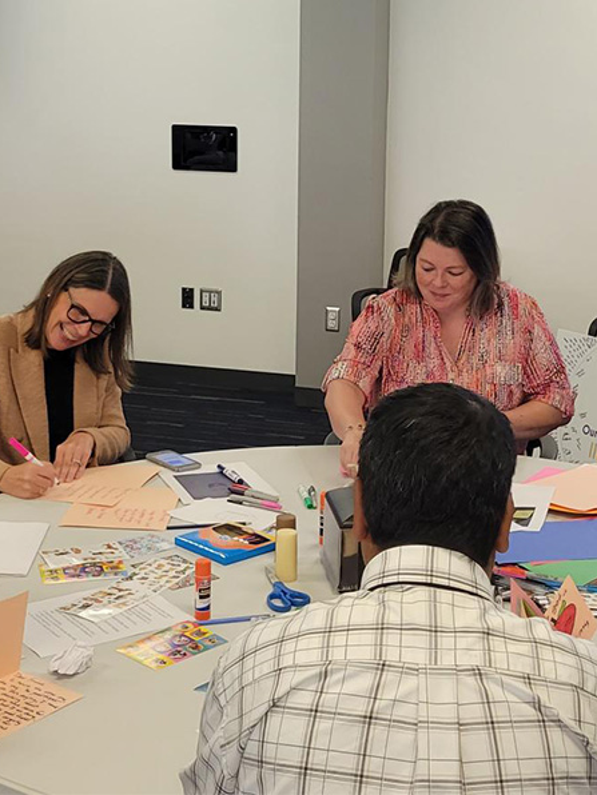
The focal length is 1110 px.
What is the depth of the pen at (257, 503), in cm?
262.3
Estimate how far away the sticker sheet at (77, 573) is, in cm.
223.6
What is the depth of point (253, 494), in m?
2.676
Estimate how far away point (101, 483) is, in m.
2.760
